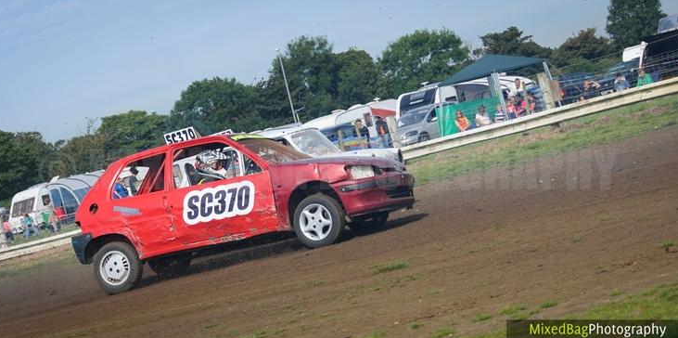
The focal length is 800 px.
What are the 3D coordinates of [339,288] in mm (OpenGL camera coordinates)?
(0, -1150, -7751)

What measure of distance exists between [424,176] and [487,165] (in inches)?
66.5

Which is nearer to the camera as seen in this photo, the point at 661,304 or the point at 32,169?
the point at 661,304

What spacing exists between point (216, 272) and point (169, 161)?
5.43 feet

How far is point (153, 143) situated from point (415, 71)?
3620cm

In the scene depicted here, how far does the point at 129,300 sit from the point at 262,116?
40.6m

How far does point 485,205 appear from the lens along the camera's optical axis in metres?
11.8

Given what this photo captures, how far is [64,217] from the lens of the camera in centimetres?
2437

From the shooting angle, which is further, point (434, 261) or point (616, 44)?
point (616, 44)

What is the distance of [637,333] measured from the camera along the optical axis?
15.3ft

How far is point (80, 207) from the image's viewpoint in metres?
11.1

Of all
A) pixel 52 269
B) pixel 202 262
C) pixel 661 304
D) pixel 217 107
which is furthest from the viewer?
pixel 217 107

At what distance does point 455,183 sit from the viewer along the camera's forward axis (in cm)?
1589

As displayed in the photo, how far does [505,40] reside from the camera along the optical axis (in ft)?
176

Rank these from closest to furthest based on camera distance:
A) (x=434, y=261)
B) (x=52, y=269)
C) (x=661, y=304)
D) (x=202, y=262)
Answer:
1. (x=661, y=304)
2. (x=434, y=261)
3. (x=202, y=262)
4. (x=52, y=269)

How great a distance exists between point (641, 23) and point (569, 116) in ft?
98.3

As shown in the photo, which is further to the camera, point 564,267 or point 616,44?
point 616,44

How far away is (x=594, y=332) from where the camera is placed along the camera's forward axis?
4.82m

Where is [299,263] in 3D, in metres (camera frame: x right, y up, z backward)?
(-0.49, -1.14, -9.76)

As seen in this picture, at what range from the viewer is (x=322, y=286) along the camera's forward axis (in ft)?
26.2

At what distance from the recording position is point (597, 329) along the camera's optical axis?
486cm

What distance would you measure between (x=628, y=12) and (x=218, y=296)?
4376 centimetres

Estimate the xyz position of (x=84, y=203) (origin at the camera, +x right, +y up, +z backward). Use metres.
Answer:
(-3.51, -0.48, -11.04)
